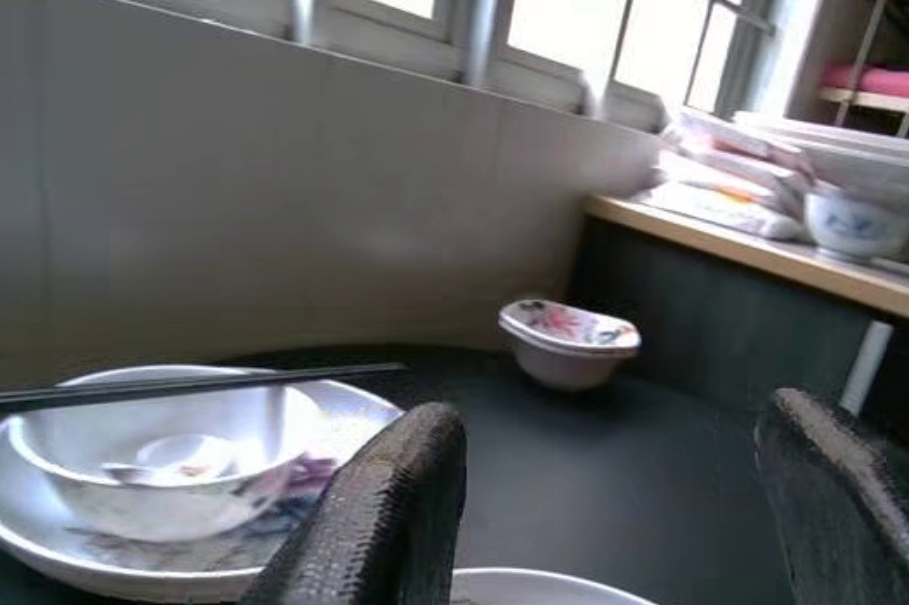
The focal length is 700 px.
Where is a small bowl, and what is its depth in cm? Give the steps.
Location: (852, 227)
Endpoints: (805, 217), (906, 242)
Apparent size = sqrt((906 - 805)^2 + (242 - 217)^2) = 104 px
Real size ≈ 10.1 cm
Depth = focal length * real size / apparent size = 700 * 10.1 / 104 = 68.0 cm
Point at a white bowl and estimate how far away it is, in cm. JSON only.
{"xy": [269, 425], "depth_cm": 39.0}
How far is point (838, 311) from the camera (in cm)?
65.6
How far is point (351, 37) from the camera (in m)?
0.63
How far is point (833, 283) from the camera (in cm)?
64.7
